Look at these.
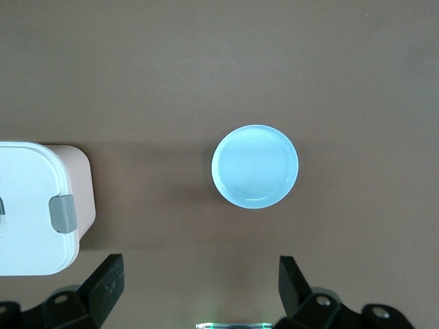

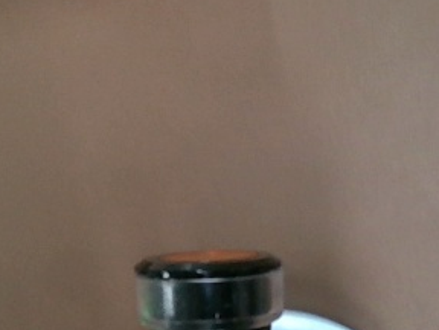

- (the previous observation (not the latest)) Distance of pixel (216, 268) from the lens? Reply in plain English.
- Pixel (216, 268) is at a depth of 636mm.
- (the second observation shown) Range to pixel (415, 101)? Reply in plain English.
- The camera's distance to pixel (415, 101) comes out to 344mm.
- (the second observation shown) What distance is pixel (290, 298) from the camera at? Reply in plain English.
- The camera depth at pixel (290, 298) is 348mm.
